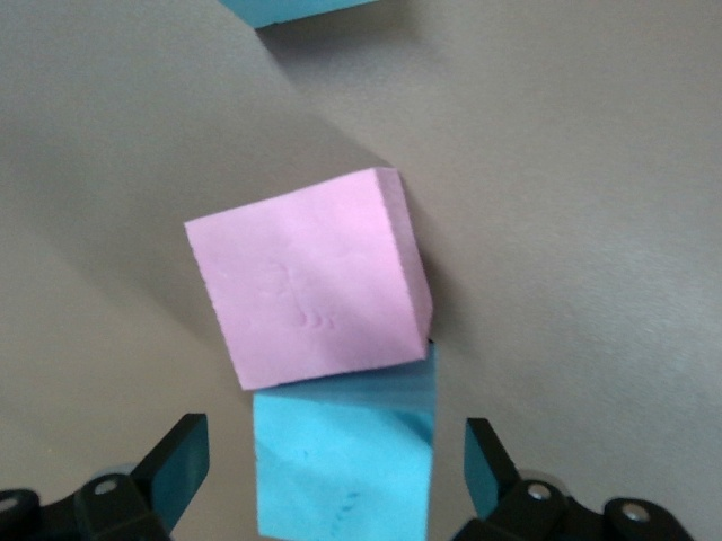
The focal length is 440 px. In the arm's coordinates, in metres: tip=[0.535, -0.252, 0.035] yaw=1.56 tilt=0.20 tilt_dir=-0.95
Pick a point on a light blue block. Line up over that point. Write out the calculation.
Light blue block: pixel (344, 457)
Spot straight below the gripper: (337, 440)
Offset right in the picture ≈ 0.006 m
Offset up in the picture ≈ 0.005 m (measured in the arm's xy plane; from this camera angle, the point appears below the landing spot)
Picture right, in the arm's axes = (cos(yaw), sin(yaw)) = (cos(1.56), sin(1.56)) = (0.011, 1.000)
Picture up, in the arm's axes = (-sin(yaw), cos(yaw)) = (-1.000, 0.011)
Move = offset right × picture right + offset up × picture up = 0.006 × (0.011, 1.000) + 0.005 × (-1.000, 0.011) = (-0.005, 0.006) m
Target = tip + move = (0.535, -0.252) + (-0.005, 0.006) = (0.530, -0.246) m
Length of the move = √((-0.005)² + 0.006²) = 0.008 m
Lined up already (within 0.02 m)? 0.008 < 0.02, so yes
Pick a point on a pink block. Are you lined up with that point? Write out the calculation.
Pink block: pixel (310, 276)
Spot straight below the gripper: (337, 440)
Offset right in the picture ≈ -0.002 m
Offset up in the picture ≈ 0.068 m
Picture right, in the arm's axes = (cos(yaw), sin(yaw)) = (cos(1.56), sin(1.56)) = (0.011, 1.000)
Picture up, in the arm's axes = (-sin(yaw), cos(yaw)) = (-1.000, 0.011)
Move = offset right × picture right + offset up × picture up = -0.002 × (0.011, 1.000) + 0.068 × (-1.000, 0.011) = (-0.068, -0.001) m
Target = tip + move = (0.535, -0.252) + (-0.068, -0.001) = (0.467, -0.253) m
Length of the move = √((-0.068)² + (-0.001)²) = 0.068 m
Lined up (within 0.02 m)? 0.068 ≥ 0.02, so no
